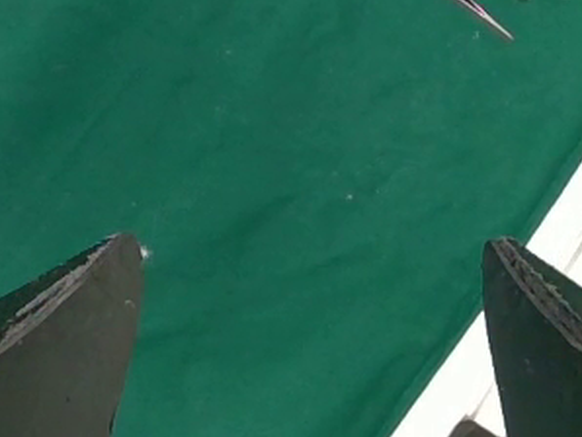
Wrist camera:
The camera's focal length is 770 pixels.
Point (133, 116): more than 0.78 meters from the lens or not?
=> nope
Say the depth of point (471, 188). Report lengths in metres.
=> 0.403 meters
How far does point (79, 361) sit from point (211, 45), in metres?
=> 0.248 meters
Which of point (211, 45) or point (79, 361) is the shorter distance from the camera?
=> point (79, 361)
Which is nearer to the camera, would you say: point (346, 186) or point (577, 436)?
=> point (577, 436)
